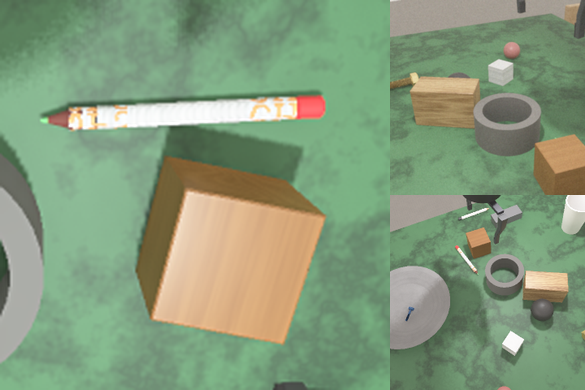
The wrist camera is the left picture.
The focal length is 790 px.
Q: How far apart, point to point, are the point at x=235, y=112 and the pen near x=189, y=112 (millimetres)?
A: 20 millimetres
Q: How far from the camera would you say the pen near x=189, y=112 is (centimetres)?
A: 34.5 centimetres
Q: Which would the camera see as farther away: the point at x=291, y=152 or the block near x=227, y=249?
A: the point at x=291, y=152
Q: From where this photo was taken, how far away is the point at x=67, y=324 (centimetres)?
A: 37.3 centimetres
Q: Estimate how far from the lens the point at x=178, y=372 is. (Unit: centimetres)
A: 39.0 centimetres
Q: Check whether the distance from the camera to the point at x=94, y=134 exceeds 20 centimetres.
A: yes
